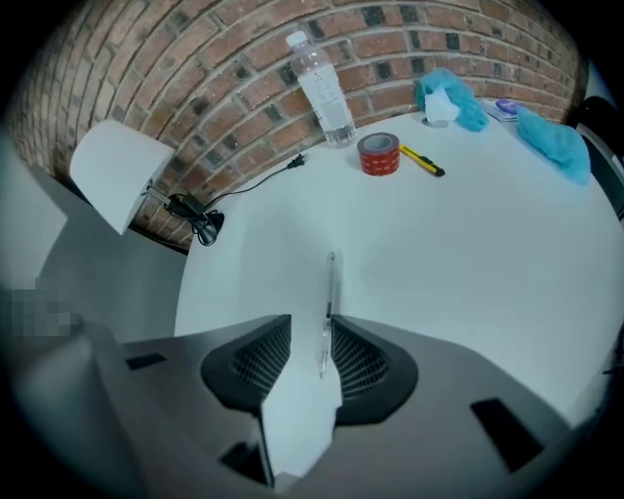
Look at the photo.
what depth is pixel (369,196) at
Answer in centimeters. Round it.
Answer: 20
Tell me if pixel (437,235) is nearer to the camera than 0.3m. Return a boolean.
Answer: True
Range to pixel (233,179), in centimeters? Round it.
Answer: 38
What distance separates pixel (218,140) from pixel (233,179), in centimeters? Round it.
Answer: 12
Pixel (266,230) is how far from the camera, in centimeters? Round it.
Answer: 26
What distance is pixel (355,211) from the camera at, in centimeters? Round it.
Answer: 20
